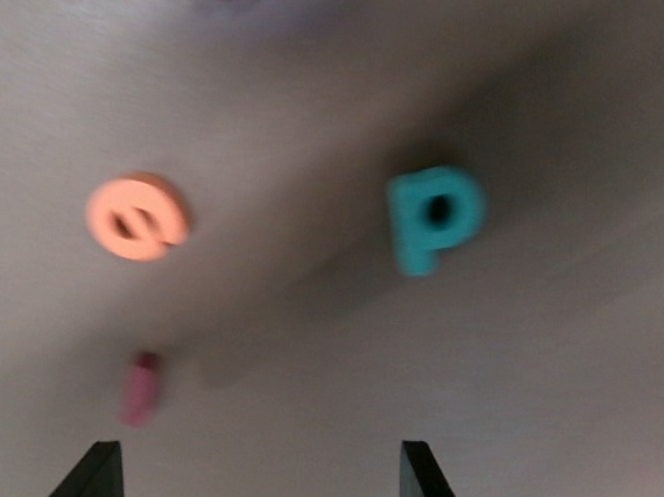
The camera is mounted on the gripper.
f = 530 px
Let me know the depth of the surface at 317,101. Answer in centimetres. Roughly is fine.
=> 15 cm
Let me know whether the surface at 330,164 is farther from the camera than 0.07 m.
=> yes
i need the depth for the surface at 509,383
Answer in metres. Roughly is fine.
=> 0.20 m
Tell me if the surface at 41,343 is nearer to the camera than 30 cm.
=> yes
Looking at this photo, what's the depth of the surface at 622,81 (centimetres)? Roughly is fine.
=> 16 cm
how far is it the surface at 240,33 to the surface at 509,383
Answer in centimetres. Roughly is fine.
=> 15 cm
